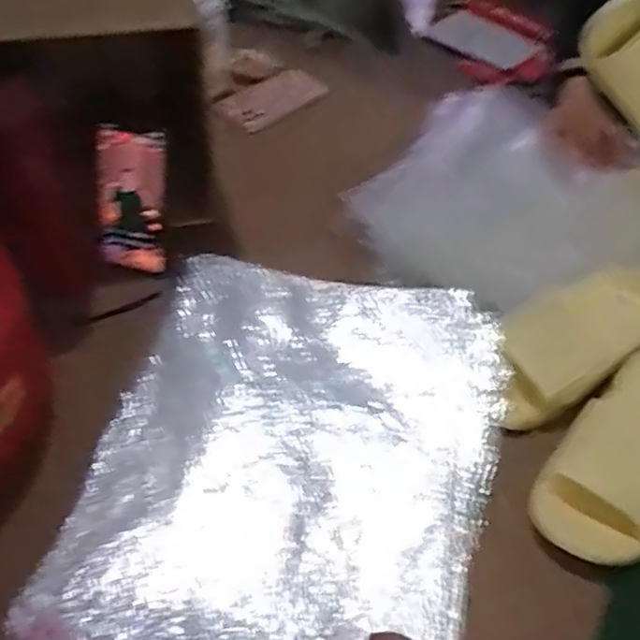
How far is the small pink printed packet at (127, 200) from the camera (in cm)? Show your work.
Edges: (132, 131), (132, 270)
Actual span ~ 14.6 cm
Span in pixels = 270 - 131 = 139 px
Focal length ~ 660 px
Depth = focal length * actual span / span in pixels = 660 * 14.6 / 139 = 69.3 cm
